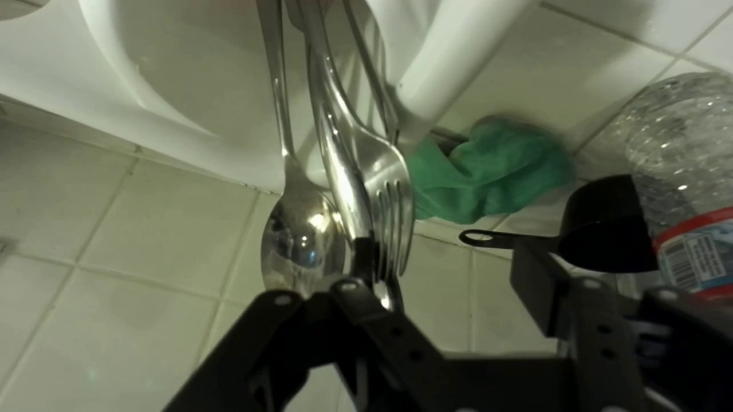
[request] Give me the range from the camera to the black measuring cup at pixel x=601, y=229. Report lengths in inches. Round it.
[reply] 12 inches from the camera.
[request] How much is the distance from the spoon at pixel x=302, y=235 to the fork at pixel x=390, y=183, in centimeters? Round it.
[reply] Roughly 5 centimeters.
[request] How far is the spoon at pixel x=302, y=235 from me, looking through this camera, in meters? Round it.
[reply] 0.18 meters from the camera.
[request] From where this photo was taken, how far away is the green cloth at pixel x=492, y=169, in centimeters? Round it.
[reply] 29 centimeters or so.
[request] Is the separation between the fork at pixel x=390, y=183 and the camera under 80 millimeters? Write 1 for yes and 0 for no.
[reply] 0
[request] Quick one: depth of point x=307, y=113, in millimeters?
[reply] I'd say 186 millimeters.
